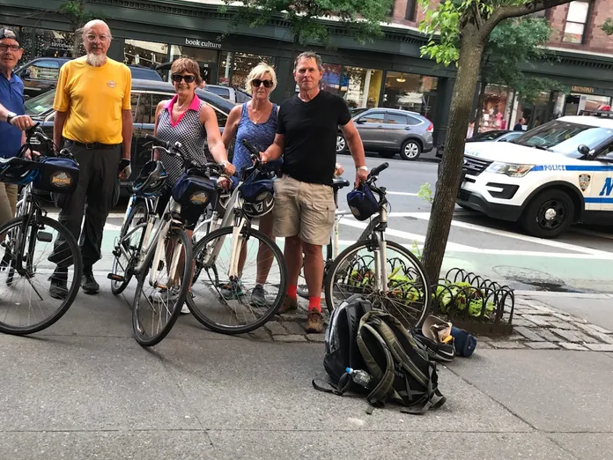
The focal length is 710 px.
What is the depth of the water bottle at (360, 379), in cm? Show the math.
Endpoints: (345, 369), (370, 382)
Real size ≈ 16.5 cm
Apparent size = sqrt((370 - 345)^2 + (382 - 369)^2) = 28 px
Distance = focal length * real size / apparent size = 710 * 16.5 / 28 = 418.4 cm
